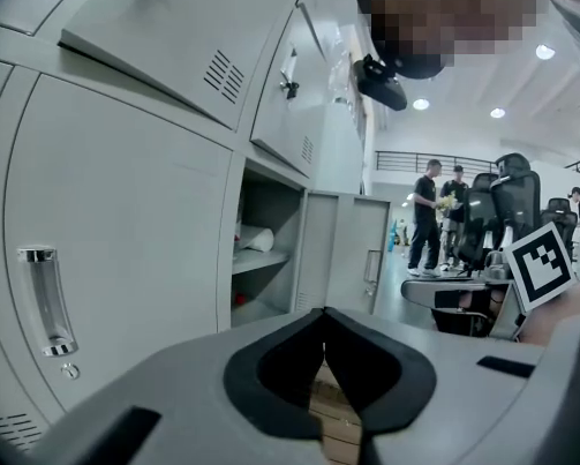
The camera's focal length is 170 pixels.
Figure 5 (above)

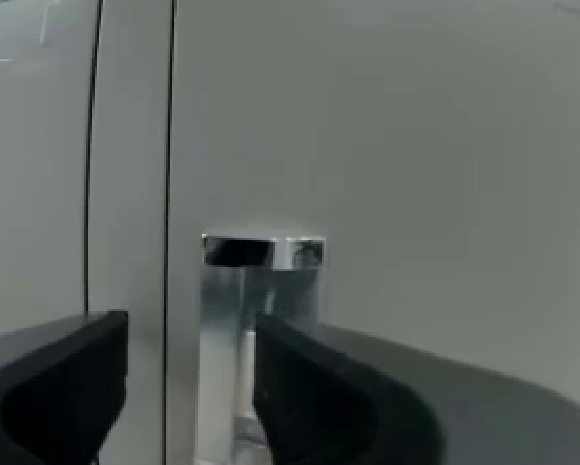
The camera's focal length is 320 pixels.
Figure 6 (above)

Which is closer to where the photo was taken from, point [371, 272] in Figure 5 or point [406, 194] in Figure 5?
point [371, 272] in Figure 5
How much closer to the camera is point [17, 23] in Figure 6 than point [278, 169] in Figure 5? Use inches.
11.2
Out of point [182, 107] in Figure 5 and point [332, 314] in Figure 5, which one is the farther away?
point [182, 107] in Figure 5
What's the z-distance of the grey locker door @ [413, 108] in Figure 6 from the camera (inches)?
4.3
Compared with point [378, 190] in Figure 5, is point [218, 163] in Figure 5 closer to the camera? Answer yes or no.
Yes.
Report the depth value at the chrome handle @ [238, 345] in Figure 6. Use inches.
4.4
